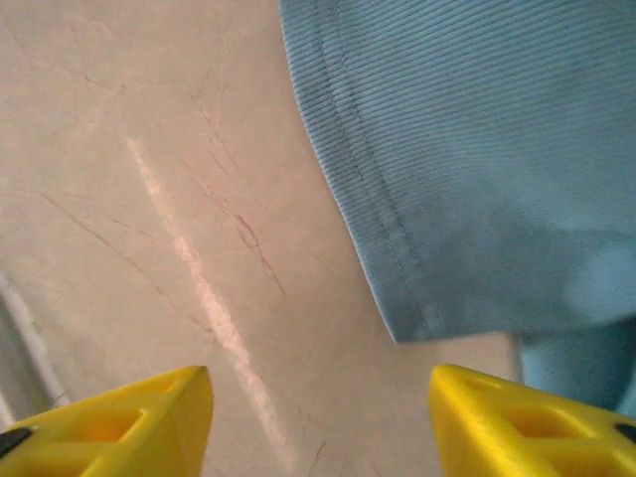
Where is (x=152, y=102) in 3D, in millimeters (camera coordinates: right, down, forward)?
(-58, -50, 141)

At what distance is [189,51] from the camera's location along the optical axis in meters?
0.139

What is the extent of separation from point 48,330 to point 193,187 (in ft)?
0.261

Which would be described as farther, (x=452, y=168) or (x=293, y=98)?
(x=293, y=98)

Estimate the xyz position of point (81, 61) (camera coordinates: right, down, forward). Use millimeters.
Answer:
(-85, -66, 143)

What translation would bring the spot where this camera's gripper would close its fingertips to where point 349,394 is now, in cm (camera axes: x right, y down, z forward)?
(1.1, 2.0, 4.6)

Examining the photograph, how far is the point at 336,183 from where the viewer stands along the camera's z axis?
5.01 inches

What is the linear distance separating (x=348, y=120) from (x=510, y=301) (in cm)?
7.5

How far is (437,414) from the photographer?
0.289ft

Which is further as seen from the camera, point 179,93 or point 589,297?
point 179,93

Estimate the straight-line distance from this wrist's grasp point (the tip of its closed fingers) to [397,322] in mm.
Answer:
45

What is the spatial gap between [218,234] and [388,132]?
68 mm

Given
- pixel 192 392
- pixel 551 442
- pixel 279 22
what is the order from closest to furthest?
pixel 551 442
pixel 192 392
pixel 279 22

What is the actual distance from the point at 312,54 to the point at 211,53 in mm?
43

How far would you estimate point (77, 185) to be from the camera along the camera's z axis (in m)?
0.145

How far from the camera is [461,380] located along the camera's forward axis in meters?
0.079

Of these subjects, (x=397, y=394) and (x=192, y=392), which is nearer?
(x=192, y=392)

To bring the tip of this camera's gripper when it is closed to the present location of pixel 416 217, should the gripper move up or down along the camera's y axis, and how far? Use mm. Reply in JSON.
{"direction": "up", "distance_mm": 42}

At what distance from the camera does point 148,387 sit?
7.9cm

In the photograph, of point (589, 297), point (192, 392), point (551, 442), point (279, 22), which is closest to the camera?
point (551, 442)

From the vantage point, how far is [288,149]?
137 millimetres

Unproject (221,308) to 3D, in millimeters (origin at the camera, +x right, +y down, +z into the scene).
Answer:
(-33, 25, 142)

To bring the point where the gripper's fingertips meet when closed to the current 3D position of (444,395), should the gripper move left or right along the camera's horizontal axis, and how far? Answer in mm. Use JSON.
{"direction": "right", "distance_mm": 26}

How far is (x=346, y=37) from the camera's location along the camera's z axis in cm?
11.4

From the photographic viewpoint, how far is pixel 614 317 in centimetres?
11.0

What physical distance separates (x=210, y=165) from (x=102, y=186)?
42mm

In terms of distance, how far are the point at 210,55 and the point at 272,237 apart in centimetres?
6.9
